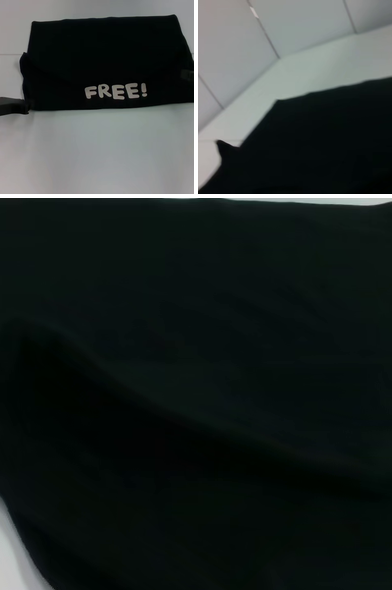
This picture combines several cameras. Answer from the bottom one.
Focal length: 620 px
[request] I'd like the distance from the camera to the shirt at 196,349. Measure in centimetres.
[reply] Roughly 33.8 centimetres.
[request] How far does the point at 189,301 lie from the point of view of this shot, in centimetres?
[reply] It's 37.6 centimetres away.
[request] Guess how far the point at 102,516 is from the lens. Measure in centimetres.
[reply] That's 22.5 centimetres.
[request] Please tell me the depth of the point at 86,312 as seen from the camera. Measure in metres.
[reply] Estimated at 0.337 metres.
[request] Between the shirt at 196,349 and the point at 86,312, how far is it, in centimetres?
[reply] 6.4 centimetres
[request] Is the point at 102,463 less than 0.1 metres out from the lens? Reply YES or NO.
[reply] NO
